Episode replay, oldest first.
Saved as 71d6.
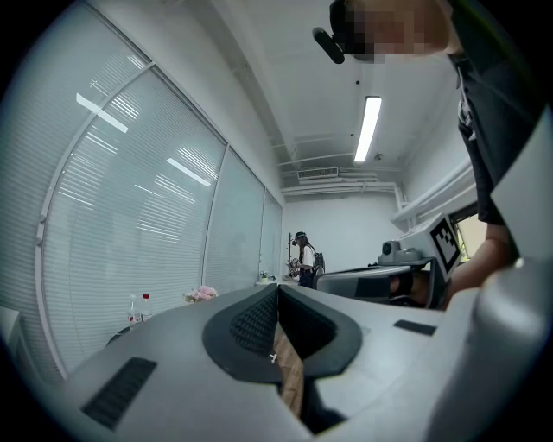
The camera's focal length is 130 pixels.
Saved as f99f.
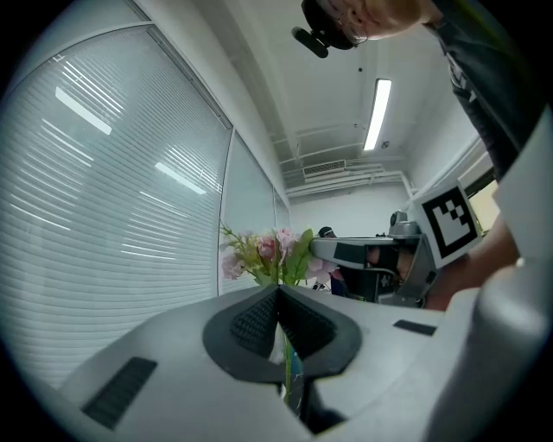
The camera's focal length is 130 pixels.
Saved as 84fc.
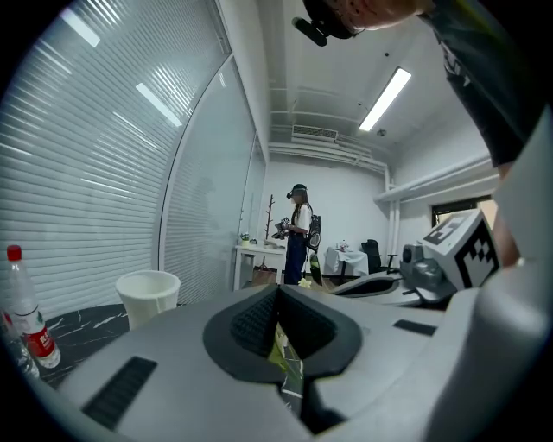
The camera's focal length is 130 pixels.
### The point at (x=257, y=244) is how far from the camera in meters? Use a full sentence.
As far as I can tell, the point at (x=257, y=244) is 1.78 m from the camera.

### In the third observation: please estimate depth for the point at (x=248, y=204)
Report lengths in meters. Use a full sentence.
From the lens, the point at (x=248, y=204) is about 1.92 m away.

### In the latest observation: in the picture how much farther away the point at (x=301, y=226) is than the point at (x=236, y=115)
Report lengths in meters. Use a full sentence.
The depth gap between the point at (x=236, y=115) and the farther point at (x=301, y=226) is 0.51 m.

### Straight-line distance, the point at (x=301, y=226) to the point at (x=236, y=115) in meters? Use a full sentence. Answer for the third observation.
A string stretched from the point at (x=301, y=226) to the point at (x=236, y=115) would measure 1.39 m.

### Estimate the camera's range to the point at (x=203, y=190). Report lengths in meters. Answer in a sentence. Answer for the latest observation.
The distance between the camera and the point at (x=203, y=190) comes out to 0.81 m.

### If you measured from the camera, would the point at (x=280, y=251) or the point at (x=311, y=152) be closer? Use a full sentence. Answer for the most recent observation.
Of the two, the point at (x=280, y=251) and the point at (x=311, y=152), the one nearest the camera is the point at (x=280, y=251).

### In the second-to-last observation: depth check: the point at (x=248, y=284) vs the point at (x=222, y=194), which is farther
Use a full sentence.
Looking at the point at (x=248, y=284) and the point at (x=222, y=194), the one further back is the point at (x=248, y=284).

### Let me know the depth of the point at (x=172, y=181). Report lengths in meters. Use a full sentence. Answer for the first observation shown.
In camera coordinates, the point at (x=172, y=181) has a depth of 0.78 m.

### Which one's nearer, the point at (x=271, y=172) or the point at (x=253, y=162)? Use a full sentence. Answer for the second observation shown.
From the camera's viewpoint, the closer of the point at (x=271, y=172) and the point at (x=253, y=162) is the point at (x=253, y=162).

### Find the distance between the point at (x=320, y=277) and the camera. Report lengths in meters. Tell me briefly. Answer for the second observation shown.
The point at (x=320, y=277) is at a depth of 0.16 m.

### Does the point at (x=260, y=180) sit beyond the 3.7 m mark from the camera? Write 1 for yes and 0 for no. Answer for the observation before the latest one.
0

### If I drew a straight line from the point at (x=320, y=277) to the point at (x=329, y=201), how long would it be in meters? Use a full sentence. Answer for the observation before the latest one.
Going straight from the point at (x=320, y=277) to the point at (x=329, y=201) covers 3.30 m.

